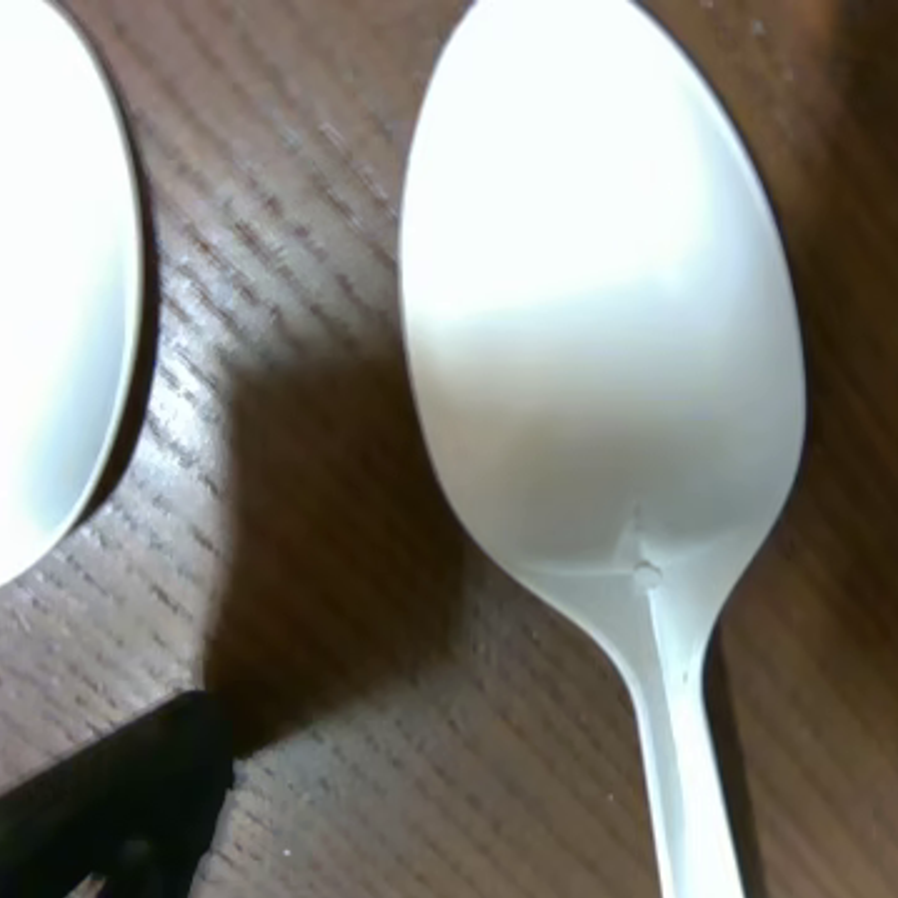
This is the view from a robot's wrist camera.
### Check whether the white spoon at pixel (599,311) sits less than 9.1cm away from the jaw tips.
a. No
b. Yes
b

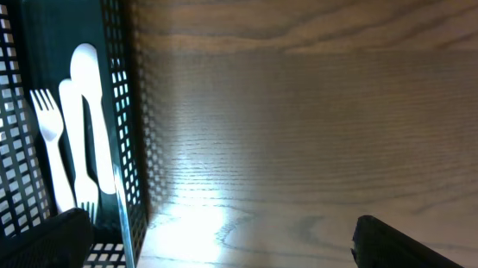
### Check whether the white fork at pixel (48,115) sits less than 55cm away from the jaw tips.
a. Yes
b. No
a

